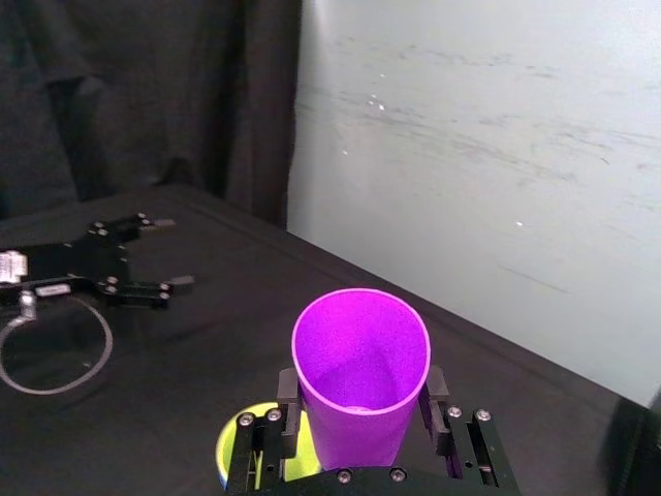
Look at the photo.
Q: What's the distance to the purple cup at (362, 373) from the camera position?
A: 8.2in
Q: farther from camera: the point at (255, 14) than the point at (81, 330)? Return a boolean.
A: true
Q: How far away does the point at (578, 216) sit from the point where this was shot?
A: 24.7in
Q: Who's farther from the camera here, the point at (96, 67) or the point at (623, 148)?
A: the point at (96, 67)
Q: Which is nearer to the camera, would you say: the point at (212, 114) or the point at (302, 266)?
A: the point at (302, 266)
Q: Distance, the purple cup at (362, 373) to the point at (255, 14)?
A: 30.5in
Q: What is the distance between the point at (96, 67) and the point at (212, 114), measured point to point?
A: 8.2in
